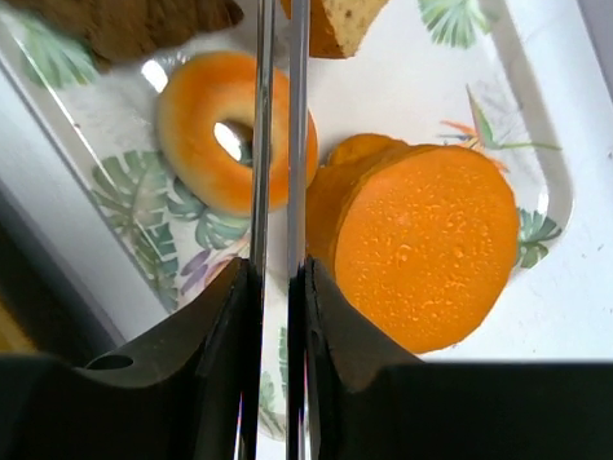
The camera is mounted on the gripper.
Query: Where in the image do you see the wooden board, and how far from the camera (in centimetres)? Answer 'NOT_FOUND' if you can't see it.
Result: NOT_FOUND
Query: Point to the glazed donut, then give the depth in centimetres. Answer 'NOT_FOUND' if you can't see it.
Result: [195, 135], 26.5 centimetres
Query: From this vantage point, how far off is the point at [422, 56]?
Result: Relative to the camera, the point at [422, 56] sits at a depth of 35.0 centimetres.
Query: How far back from the lens is the point at [67, 313]?
Result: The distance from the camera to the point at [67, 313] is 27.7 centimetres.
